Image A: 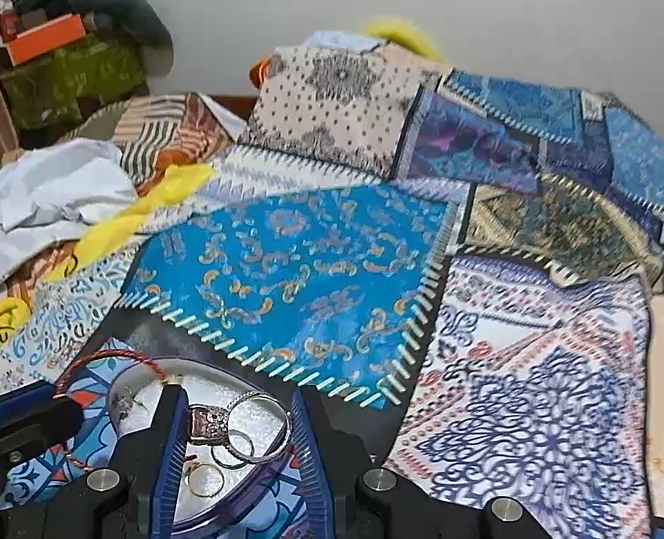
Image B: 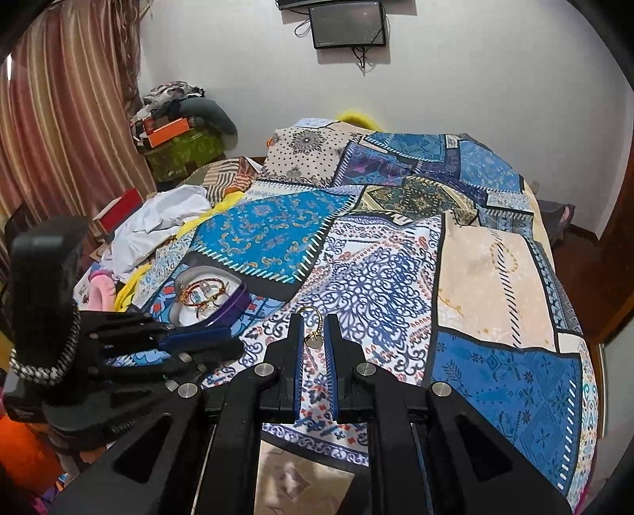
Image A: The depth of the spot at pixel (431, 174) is 54.8 cm.
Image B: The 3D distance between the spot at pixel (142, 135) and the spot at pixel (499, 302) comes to 197.7 cm.
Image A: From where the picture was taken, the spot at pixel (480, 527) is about 6.7 cm away.
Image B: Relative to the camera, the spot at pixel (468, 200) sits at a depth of 42.0 cm.
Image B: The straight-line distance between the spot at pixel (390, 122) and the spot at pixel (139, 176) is 177.2 cm.
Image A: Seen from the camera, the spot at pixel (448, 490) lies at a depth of 16.5 cm.
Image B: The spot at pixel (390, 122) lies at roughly 120.7 cm from the camera.
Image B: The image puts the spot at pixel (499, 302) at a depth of 20.9 cm.
